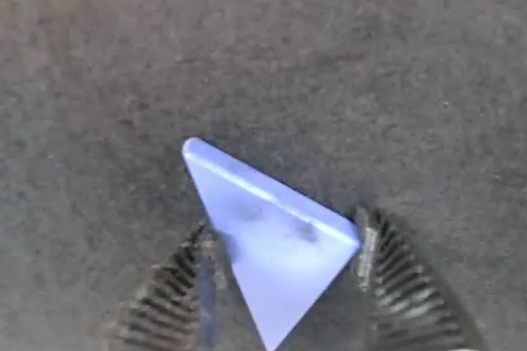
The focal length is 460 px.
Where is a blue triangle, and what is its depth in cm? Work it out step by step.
Location: (289, 245)
Endpoints: (226, 247), (321, 206)
Size in pixels = √((321 − 226)² + (247 − 206)²) = 103 px
Real size ≈ 2.9 cm
Depth = focal length × real size ÷ size in pixels = 460 × 2.9 ÷ 103 = 13.0 cm
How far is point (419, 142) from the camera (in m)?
0.116
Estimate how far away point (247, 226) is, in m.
0.125
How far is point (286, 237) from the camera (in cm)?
12.6
